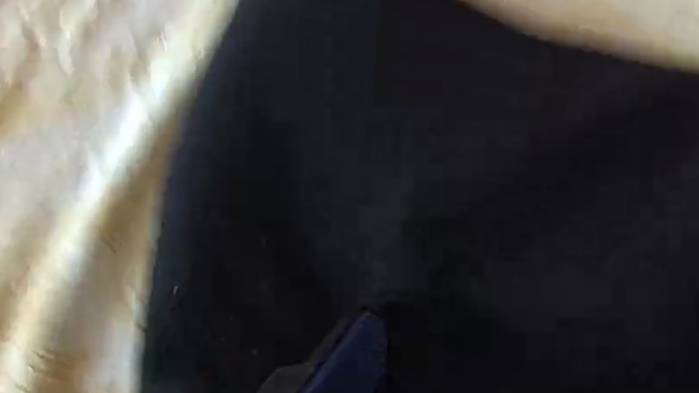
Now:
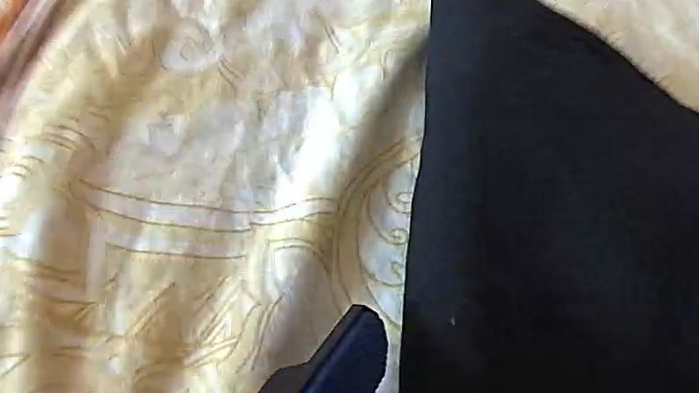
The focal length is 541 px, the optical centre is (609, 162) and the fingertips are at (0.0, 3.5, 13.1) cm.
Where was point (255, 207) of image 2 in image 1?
[73, 201]
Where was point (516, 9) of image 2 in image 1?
out of view
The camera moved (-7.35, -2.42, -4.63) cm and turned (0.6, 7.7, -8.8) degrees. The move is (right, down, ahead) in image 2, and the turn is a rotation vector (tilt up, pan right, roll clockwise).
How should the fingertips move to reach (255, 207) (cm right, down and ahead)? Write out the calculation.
In image 1: (73, 201)
Lens distortion: too large to triangulate
Depth: about 12.1 cm
Right of the camera: about -9.4 cm
Down from the camera: about 1.2 cm
From the fingertips = (right, down, depth) - fingertips = (-9.4, 1.2, 12.1) - (0.0, 3.5, 13.1) = (-9.4, -2.3, -1.0) cm
Between the fingers? no
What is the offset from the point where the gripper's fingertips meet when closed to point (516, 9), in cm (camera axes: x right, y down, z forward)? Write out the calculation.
In image 1: out of view, so can't triangulate
Depth: about 18.6 cm
Right of the camera: about -3.3 cm
Down from the camera: about -5.5 cm
From the fingertips = (right, down, depth) - fingertips = (-3.3, -5.5, 18.6) - (0.0, 3.5, 13.1) = (-3.3, -9.0, 5.5) cm
Between the fingers? no
